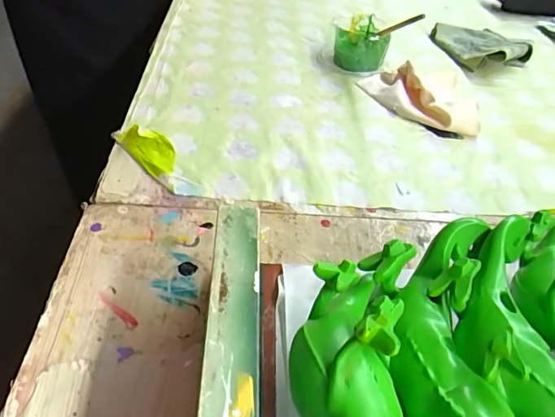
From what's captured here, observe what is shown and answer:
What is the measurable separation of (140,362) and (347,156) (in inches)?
7.64

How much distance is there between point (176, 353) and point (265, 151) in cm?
16.0

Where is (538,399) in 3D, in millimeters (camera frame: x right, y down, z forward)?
(91, 66, 161)

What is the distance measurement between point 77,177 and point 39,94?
0.428 ft

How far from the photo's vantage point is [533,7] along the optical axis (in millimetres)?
598

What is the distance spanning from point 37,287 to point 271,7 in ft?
2.853

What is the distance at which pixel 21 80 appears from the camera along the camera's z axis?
1872 mm

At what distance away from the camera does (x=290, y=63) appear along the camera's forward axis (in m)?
0.424

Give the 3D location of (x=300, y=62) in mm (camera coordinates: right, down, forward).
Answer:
(21, -135, 430)

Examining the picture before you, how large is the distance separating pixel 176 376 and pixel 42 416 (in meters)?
0.051

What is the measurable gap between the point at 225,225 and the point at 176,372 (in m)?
0.067

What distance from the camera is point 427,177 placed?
1.043 feet

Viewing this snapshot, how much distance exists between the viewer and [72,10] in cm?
51.6

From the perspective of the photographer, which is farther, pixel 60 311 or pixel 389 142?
pixel 389 142

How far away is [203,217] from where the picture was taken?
0.874 ft

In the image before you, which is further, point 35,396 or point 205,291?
point 205,291

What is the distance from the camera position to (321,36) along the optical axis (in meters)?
0.478

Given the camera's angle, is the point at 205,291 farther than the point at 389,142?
No

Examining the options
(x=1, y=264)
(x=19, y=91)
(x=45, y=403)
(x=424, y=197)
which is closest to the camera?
(x=45, y=403)

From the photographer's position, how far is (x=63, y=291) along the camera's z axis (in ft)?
0.721

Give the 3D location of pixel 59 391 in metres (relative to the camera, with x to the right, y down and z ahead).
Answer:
(-0.087, 0.073, 0.186)

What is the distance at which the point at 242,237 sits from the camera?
184 millimetres

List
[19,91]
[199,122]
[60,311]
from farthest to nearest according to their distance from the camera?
[19,91] → [199,122] → [60,311]
